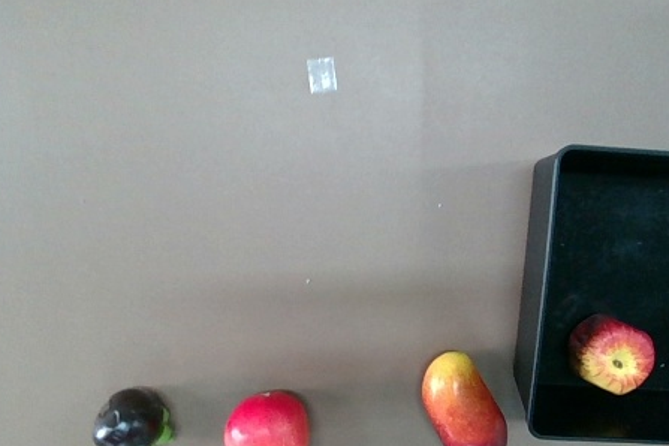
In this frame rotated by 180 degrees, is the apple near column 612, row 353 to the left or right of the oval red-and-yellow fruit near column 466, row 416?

left

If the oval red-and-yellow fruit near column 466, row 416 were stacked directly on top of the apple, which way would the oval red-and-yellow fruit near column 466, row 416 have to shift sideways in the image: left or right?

right

